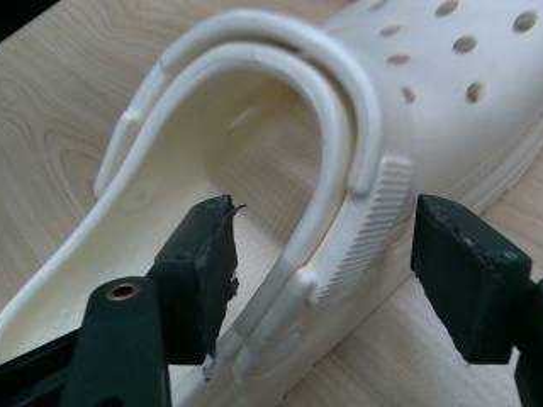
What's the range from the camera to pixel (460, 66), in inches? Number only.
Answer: 4.0
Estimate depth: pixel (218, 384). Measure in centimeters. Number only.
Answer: 11.1
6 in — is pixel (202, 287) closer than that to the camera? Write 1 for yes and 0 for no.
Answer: 1
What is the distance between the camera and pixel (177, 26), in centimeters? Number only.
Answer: 28.0
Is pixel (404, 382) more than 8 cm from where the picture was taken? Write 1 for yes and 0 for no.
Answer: 1
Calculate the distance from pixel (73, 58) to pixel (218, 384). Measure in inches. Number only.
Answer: 11.1
